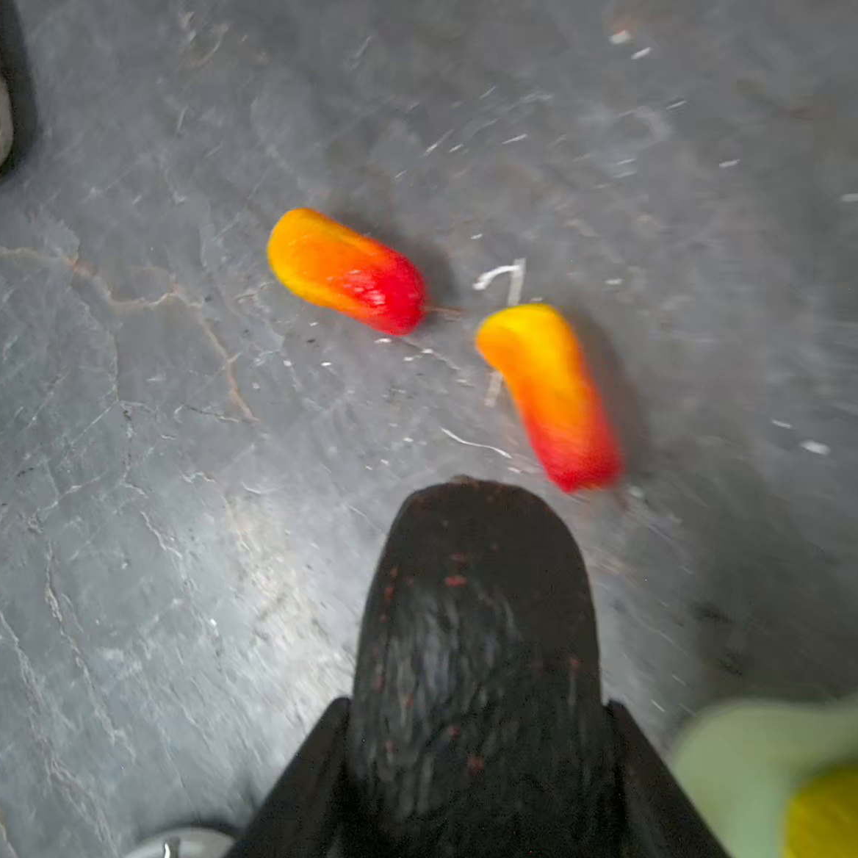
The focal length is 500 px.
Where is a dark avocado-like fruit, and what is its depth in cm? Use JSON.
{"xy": [480, 754], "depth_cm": 6.3}
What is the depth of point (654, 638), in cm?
20.8
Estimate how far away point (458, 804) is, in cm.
6.2
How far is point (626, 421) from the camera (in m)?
0.22
